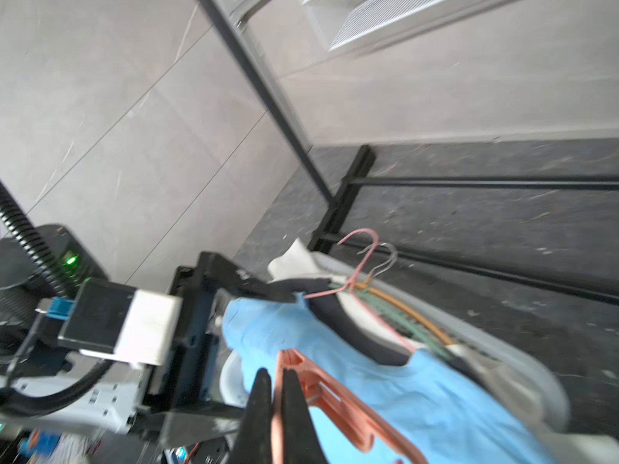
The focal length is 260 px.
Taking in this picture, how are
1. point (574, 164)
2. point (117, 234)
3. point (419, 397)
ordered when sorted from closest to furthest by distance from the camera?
point (419, 397) → point (574, 164) → point (117, 234)

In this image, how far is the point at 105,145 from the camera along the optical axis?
1.810 ft

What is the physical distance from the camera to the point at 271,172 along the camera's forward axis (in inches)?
34.88

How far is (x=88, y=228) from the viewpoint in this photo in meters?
0.558

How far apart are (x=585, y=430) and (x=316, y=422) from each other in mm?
378

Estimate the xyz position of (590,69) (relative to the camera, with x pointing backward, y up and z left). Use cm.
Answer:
(-43.3, 22.4, -41.0)

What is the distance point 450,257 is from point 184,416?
42.7 cm

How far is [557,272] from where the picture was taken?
38.0 cm

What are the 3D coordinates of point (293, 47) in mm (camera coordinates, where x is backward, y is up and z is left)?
(-667, 442, 44)

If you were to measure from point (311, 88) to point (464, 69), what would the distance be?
377 millimetres

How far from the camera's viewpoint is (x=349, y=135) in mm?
807

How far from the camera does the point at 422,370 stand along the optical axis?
0.259m

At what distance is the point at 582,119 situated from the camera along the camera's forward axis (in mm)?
484

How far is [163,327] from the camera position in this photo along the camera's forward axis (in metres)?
0.123

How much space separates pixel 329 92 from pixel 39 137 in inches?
26.52

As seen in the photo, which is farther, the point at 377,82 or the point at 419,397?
the point at 377,82

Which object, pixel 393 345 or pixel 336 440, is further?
pixel 393 345
